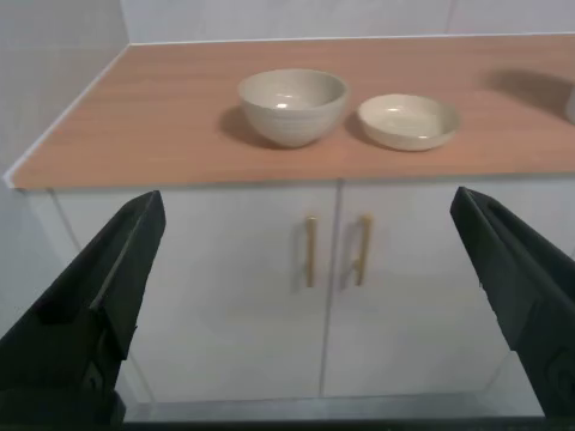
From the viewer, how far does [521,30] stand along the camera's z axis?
0.96m

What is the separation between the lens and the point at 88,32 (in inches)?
26.79

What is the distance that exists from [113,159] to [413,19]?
31.05 inches

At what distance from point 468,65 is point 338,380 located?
0.73 meters

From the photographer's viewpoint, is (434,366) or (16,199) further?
(434,366)

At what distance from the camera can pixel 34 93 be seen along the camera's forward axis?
0.54 metres

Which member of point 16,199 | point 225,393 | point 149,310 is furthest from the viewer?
point 225,393

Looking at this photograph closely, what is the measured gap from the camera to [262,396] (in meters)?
0.95

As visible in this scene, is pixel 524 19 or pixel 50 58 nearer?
pixel 50 58

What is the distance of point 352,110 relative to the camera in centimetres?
63.7

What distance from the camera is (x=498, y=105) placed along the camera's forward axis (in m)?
0.66

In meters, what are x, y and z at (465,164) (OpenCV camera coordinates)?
(0.232, -0.066, 0.509)

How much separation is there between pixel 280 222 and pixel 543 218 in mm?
389

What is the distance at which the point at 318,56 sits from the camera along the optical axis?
862 mm

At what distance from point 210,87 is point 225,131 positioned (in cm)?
19.5

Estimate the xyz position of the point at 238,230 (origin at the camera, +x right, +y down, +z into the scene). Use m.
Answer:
(-0.072, 0.022, 0.575)

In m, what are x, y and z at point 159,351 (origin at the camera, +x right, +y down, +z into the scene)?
(-0.263, 0.280, 0.794)

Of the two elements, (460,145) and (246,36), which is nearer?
(460,145)

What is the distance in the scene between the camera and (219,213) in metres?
0.55

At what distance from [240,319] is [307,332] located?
0.14 m

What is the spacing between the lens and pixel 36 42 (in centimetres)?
54.2

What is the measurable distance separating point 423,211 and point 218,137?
0.32m

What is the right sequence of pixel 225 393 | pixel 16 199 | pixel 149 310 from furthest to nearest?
pixel 225 393 → pixel 149 310 → pixel 16 199
